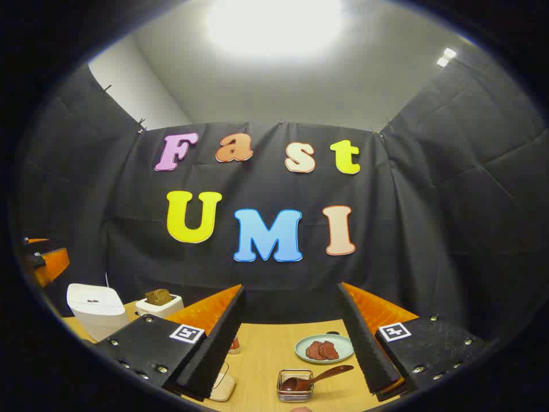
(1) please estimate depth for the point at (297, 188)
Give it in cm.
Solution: About 105.4 centimetres.
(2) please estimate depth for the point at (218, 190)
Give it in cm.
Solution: About 101.2 centimetres.
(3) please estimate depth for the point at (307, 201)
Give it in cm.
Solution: About 103.1 centimetres.
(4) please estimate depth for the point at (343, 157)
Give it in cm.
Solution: About 112.6 centimetres.
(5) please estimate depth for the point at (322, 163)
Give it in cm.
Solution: About 111.0 centimetres.
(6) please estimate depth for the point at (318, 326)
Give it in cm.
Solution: About 64.0 centimetres.
